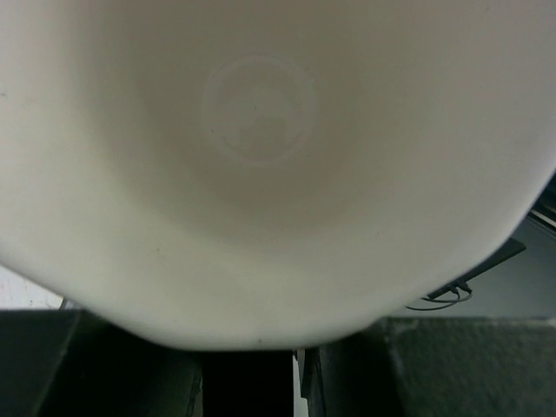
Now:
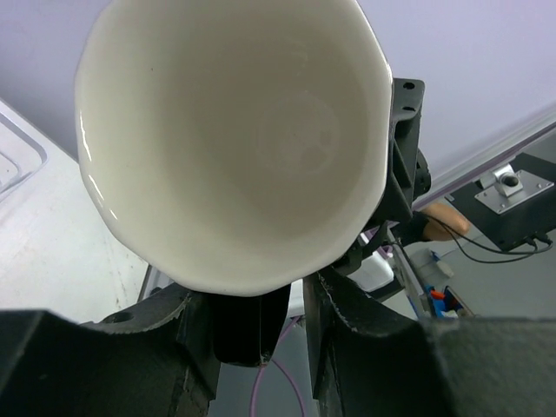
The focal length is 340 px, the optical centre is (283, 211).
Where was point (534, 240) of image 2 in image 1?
[457, 288]
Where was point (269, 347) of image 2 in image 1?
moved
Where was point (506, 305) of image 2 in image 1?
hidden
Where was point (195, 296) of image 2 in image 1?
on the gripper
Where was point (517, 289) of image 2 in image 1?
hidden
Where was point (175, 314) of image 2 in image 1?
on the gripper
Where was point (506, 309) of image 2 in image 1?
hidden
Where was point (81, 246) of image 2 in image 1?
out of view
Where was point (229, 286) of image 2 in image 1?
moved
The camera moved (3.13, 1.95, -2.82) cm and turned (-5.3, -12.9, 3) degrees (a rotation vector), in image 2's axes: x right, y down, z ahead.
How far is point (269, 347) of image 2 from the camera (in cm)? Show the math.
In image 1: it moved, so can't triangulate
Depth ~ 12.0 cm
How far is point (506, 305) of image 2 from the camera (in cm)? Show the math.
In image 1: hidden, so can't triangulate
Depth ~ 267.3 cm
